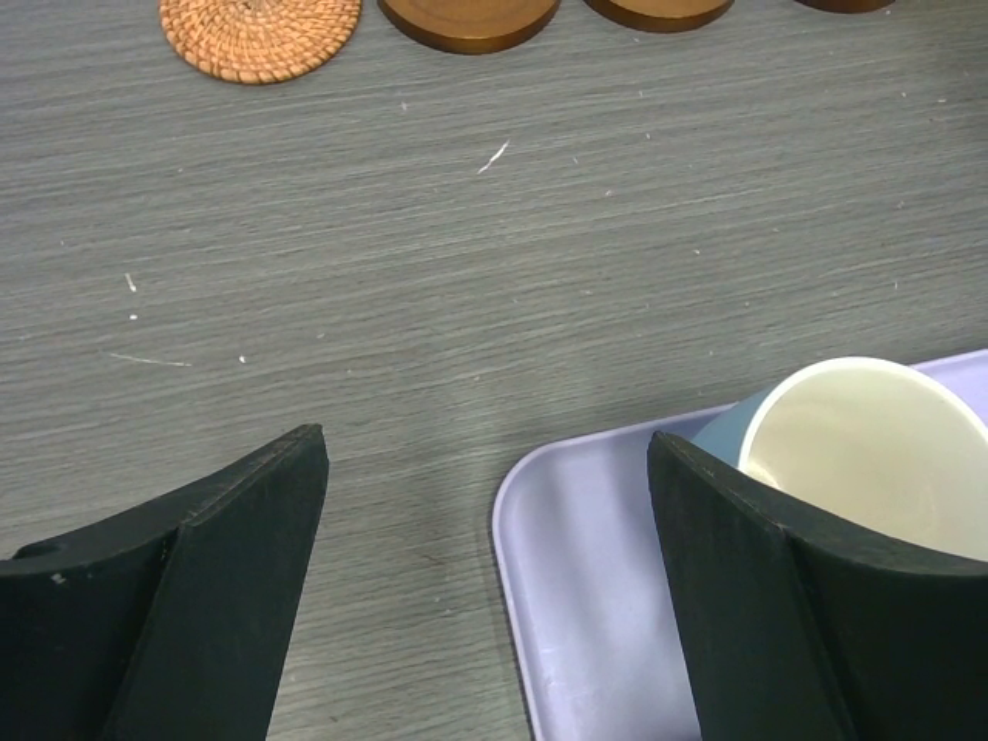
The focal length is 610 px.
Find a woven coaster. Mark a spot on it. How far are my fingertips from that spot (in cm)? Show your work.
Where the fingertips would meet: pixel (485, 441), depth: about 14.9 cm
Woven coaster: pixel (252, 42), depth: about 31.6 cm
Ahead = object depth - fingertip depth = 31.6 - 14.9 = 16.7 cm
Right of the fingertips: about -12.6 cm
Down from the fingertips: about -19.1 cm
Straight-line distance = sqrt(ahead^2 + right^2 + down^2) = sqrt(16.7^2 + (-12.6)^2 + (-19.1)^2) = 28.3 cm
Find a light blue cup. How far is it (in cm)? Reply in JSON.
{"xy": [862, 439], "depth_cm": 20.3}
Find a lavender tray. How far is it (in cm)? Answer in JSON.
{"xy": [588, 601], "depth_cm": 25.0}
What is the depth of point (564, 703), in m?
0.239
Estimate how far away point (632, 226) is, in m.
0.304
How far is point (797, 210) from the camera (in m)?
0.311
